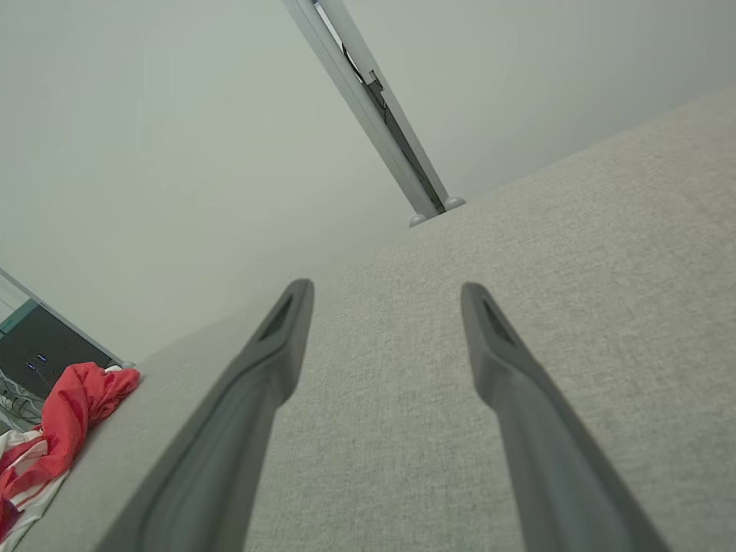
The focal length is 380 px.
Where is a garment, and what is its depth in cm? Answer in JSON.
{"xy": [20, 470], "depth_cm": 39.3}
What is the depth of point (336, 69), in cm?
59.5
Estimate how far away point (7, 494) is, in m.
0.36
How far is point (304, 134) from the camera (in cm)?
65.9
